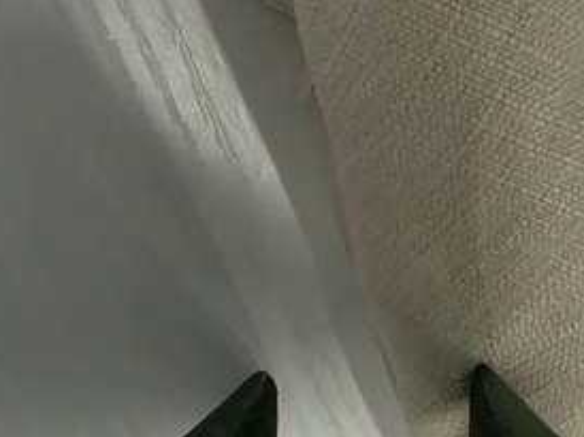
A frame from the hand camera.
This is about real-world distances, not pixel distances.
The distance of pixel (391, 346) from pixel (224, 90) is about five centimetres.
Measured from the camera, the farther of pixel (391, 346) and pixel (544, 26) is pixel (391, 346).
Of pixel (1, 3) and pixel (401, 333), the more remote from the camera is pixel (401, 333).
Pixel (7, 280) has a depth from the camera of twelve centimetres.
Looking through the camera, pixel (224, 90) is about thirteen centimetres away.
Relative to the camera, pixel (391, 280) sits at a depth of fourteen centimetres.
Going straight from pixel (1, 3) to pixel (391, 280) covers seven centimetres.
